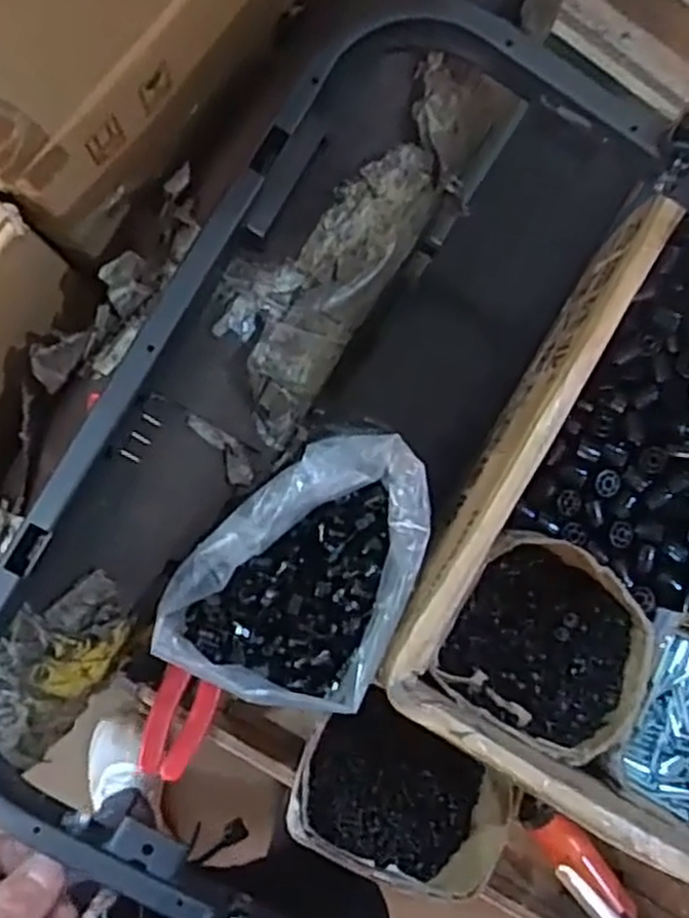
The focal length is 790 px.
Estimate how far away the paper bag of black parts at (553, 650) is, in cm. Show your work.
Edge pixels: (468, 594), (642, 694)
Actual size ≈ 15.1 cm
Size in pixels = √((642 - 468)² + (694 - 594)²) = 201 px
Depth = focal length × actual size / size in pixels = 790 × 15.1 / 201 = 59.3 cm
